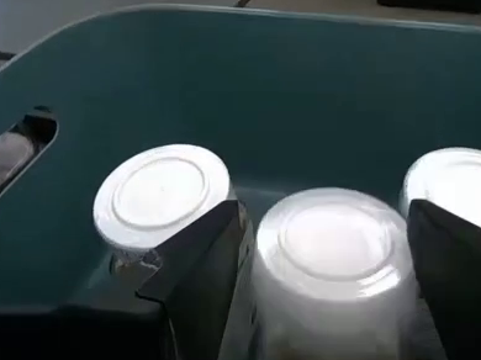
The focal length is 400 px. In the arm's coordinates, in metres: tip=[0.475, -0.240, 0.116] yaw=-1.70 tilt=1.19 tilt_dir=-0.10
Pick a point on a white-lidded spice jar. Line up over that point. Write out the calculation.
White-lidded spice jar: at (333, 243)
Spot straight below the gripper: (334, 230)
Offset right in the picture ≈ 0.000 m
Offset up in the picture ≈ -0.004 m
Picture right, in the arm's axes = (cos(yaw), sin(yaw)) = (cos(-1.70), sin(-1.70)) = (-0.129, -0.992)
Picture up, in the arm's axes = (-sin(yaw), cos(yaw)) = (0.992, -0.129)
Move = offset right · picture right + offset up · picture up = 0.000 · (-0.129, -0.992) + (-0.004) · (0.992, -0.129) = (-0.004, 0.001) m
New position = tip + move = (0.475, -0.240) + (-0.004, 0.001) = (0.471, -0.239) m
Length of the move = √((-0.004)² + 0.001²) = 0.004 m
Lined up before moving (within 0.02 m)? 0.004 < 0.02, so yes
